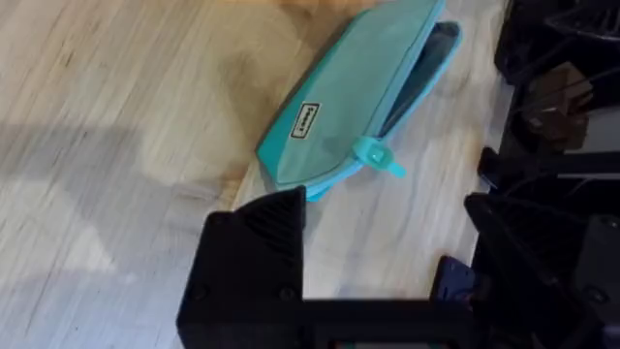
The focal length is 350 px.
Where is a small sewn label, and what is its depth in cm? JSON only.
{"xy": [308, 111], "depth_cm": 28.7}
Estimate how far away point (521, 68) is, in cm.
54.1
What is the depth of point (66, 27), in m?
0.235
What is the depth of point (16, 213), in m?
0.218
